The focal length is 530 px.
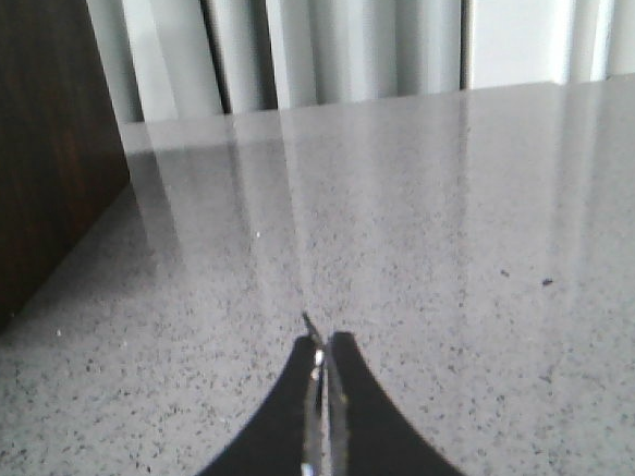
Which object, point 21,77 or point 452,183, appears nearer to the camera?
point 21,77

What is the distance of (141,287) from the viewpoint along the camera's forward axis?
330mm

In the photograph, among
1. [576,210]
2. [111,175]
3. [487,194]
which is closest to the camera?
[576,210]

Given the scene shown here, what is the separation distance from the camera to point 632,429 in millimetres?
198

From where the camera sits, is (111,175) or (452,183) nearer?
(452,183)

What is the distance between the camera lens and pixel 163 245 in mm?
380

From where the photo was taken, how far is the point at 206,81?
71.4 centimetres

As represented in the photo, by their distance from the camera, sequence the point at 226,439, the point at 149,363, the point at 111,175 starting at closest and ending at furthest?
the point at 226,439 < the point at 149,363 < the point at 111,175

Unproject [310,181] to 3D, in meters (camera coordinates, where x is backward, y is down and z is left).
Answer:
(-0.468, -0.050, 0.006)

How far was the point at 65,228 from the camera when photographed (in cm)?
37.8

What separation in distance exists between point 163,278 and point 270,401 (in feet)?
0.875

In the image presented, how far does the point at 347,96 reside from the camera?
744mm

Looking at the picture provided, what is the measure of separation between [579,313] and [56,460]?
24.2cm

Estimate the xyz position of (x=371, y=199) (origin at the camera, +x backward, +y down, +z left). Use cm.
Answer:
(-41.5, -3.0, -4.3)

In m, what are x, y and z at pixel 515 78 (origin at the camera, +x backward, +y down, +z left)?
(-0.716, -0.214, -0.267)

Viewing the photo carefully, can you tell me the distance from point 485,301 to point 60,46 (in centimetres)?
34.2

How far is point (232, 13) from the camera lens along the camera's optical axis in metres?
0.674

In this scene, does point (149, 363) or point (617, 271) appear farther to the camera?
point (617, 271)

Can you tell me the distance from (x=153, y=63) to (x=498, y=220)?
0.526 metres

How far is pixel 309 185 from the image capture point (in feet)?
1.508

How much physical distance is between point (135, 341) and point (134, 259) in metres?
0.097

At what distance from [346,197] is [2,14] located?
0.841 ft

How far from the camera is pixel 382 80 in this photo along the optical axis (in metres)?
0.732
